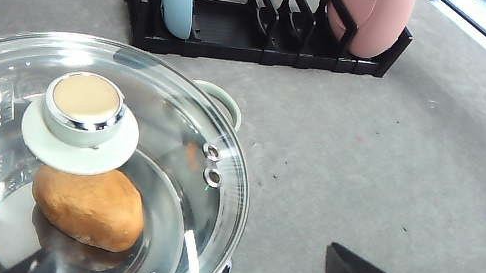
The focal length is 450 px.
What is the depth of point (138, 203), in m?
0.356
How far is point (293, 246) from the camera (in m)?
0.485
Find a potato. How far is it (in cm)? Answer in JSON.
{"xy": [96, 209], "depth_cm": 33.3}
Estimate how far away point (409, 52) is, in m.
0.807
